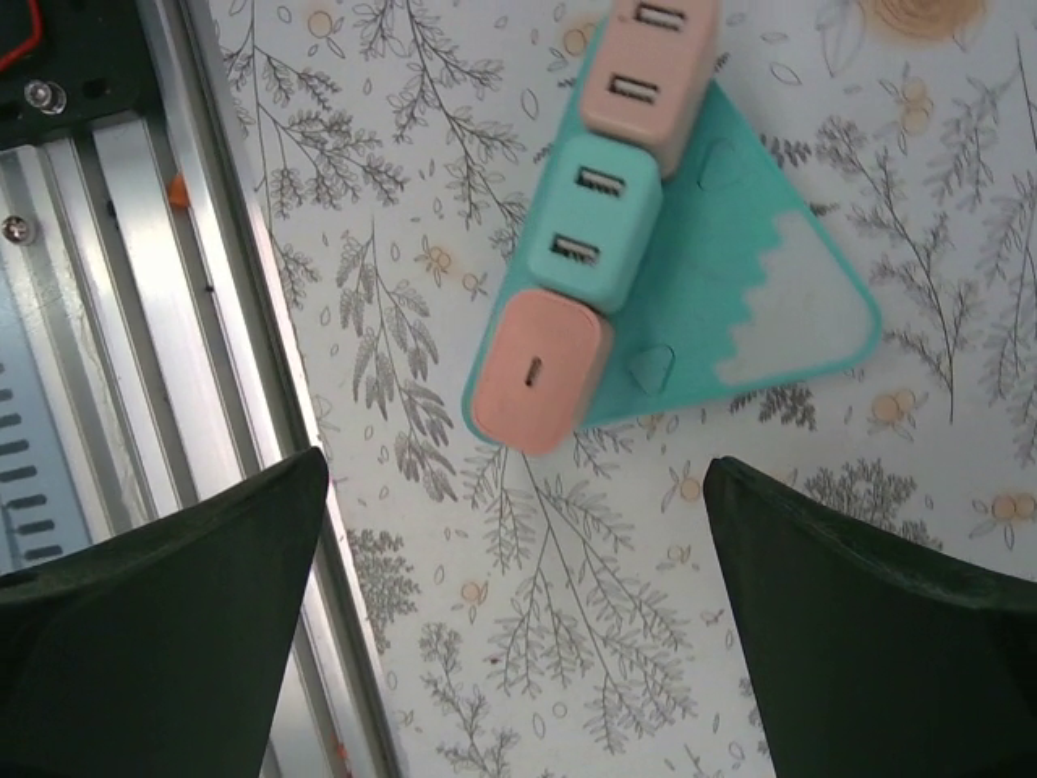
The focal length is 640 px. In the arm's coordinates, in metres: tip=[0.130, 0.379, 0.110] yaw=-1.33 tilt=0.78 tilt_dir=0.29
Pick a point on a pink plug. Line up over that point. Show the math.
Pink plug: pixel (545, 360)
Going straight down, the gripper lands at: (519, 450)
Error right in the image: about 0.007 m
Error up in the image: about 0.024 m
Image right, in the arm's axes = (cos(yaw), sin(yaw)) = (cos(-1.33), sin(-1.33)) = (0.238, -0.971)
Image up, in the arm's axes = (-sin(yaw), cos(yaw)) = (0.971, 0.238)
Move = error right * image right + error up * image up = 0.007 * (0.238, -0.971) + 0.024 * (0.971, 0.238) = (0.025, -0.001) m
Goal = tip + move = (0.130, 0.379) + (0.025, -0.001) = (0.155, 0.378) m
Length of the move = sqrt(0.025^2 + (-0.001)^2) = 0.025 m
Already lined up (within 0.02 m)? 0.025 >= 0.02, so no
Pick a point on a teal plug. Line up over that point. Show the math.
Teal plug: pixel (603, 193)
Going straight down, the gripper lands at: (519, 450)
Error right in the image: about 0.022 m
Error up in the image: about 0.067 m
Image right, in the arm's axes = (cos(yaw), sin(yaw)) = (cos(-1.33), sin(-1.33)) = (0.238, -0.971)
Image up, in the arm's axes = (-sin(yaw), cos(yaw)) = (0.971, 0.238)
Move = error right * image right + error up * image up = 0.022 * (0.238, -0.971) + 0.067 * (0.971, 0.238) = (0.070, -0.005) m
Goal = tip + move = (0.130, 0.379) + (0.070, -0.005) = (0.200, 0.374) m
Length of the move = sqrt(0.070^2 + (-0.005)^2) = 0.070 m
Already lined up (within 0.02 m)? 0.070 >= 0.02, so no
